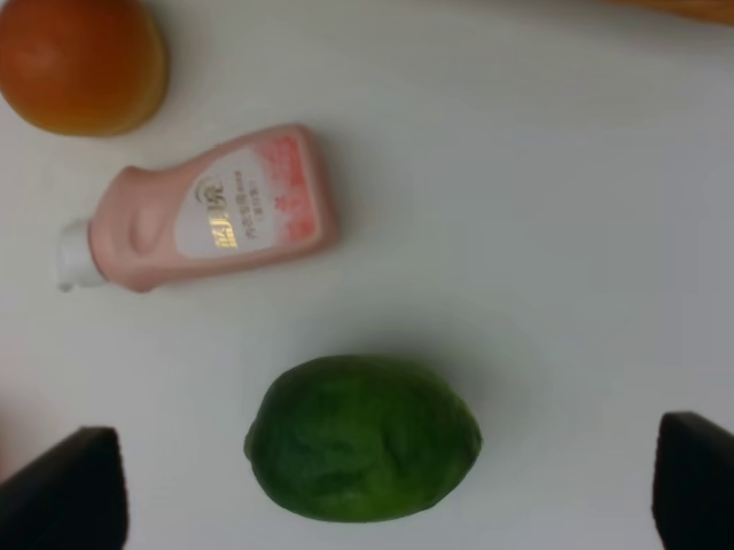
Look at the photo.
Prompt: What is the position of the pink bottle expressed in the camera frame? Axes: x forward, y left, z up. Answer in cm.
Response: [27.8, 6.2, 2.6]

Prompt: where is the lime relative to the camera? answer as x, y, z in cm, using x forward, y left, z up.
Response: [24.2, 0.3, -5.5]

